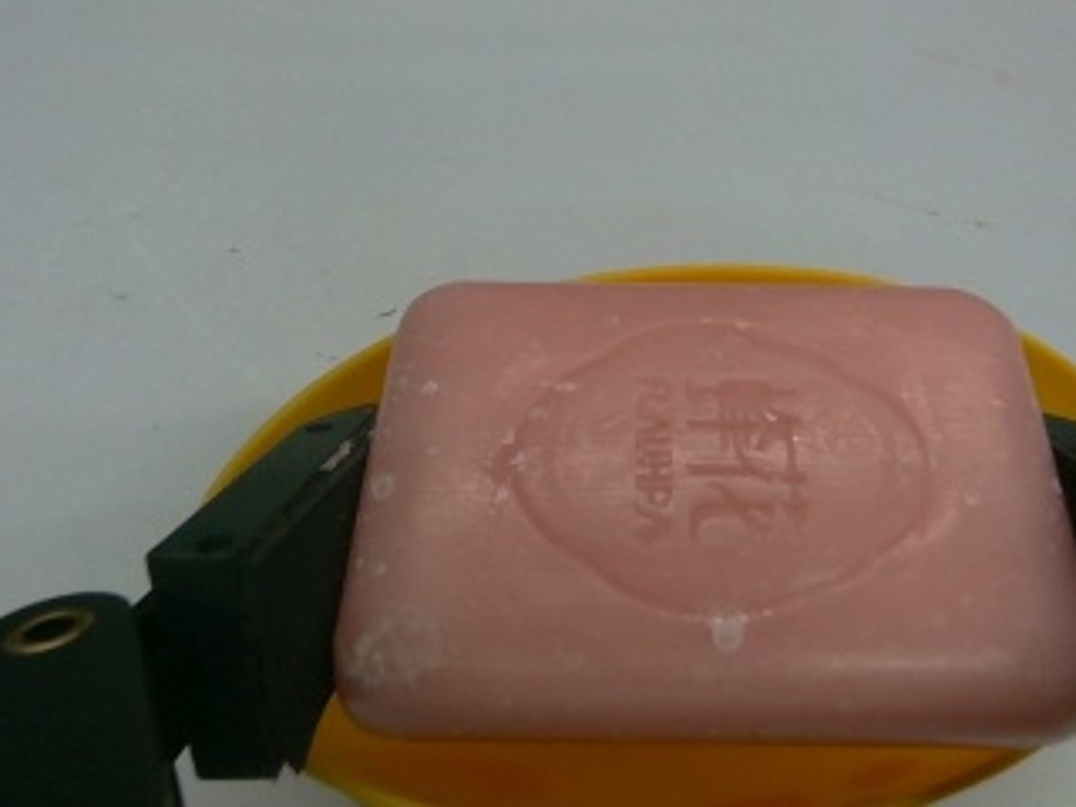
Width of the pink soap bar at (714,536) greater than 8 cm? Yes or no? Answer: no
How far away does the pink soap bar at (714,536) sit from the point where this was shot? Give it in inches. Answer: Somewhere near 2.6 in.
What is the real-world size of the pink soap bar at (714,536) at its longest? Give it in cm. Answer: 6.6 cm.
